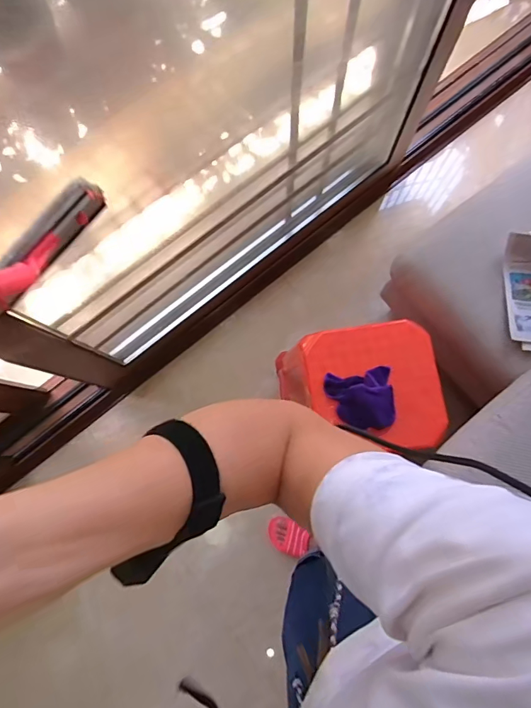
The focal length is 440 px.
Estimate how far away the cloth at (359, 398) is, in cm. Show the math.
Opposite edges: (325, 394), (394, 394)
Actual size: about 13.8 cm
Apparent size = 394 - 325 = 69 px
Distance = focal length * actual size / apparent size = 440 * 13.8 / 69 = 88.0 cm
